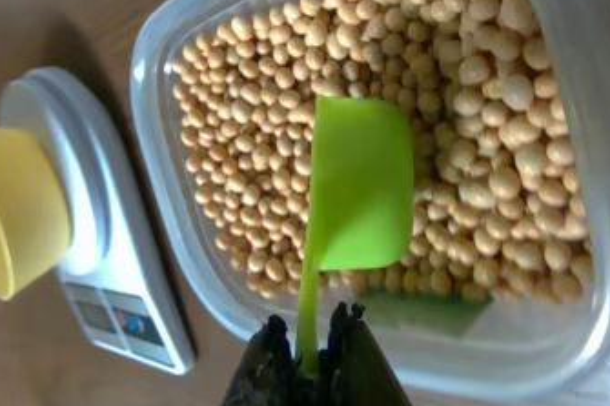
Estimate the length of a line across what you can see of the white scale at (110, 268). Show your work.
Actual size ≈ 21.9 cm
Opposite edges: (36, 69), (149, 365)
Apparent size = √((149 - 36)² + (365 - 69)²) = 317 px
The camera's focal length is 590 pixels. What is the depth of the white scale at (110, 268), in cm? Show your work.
Depth = focal length × actual size / apparent size = 590 × 21.9 / 317 = 40.8 cm
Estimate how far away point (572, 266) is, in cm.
13.4
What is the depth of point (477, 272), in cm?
15.2
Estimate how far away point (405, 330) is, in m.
0.16
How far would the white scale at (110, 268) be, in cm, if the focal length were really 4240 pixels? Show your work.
Depth = focal length × actual size / apparent size = 4240 × 21.9 / 317 = 292.9 cm
